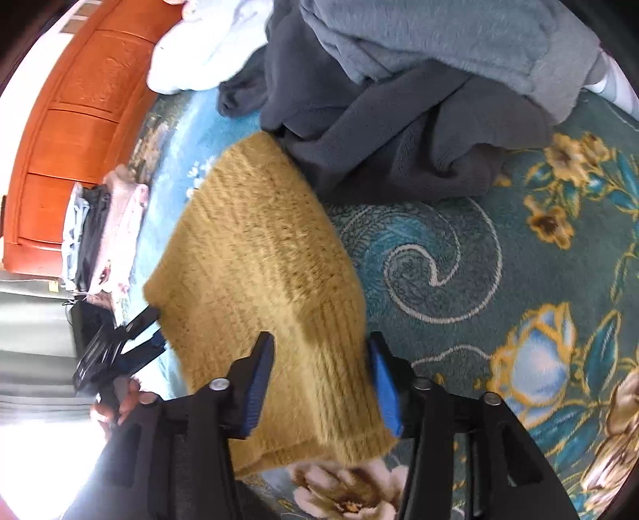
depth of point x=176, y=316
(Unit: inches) 8.8 in, roughly.
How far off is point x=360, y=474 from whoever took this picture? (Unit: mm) 161 mm.
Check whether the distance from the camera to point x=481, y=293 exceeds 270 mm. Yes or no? no
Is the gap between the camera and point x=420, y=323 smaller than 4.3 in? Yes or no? no
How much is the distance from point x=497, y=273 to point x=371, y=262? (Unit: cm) Around 9.1 cm.
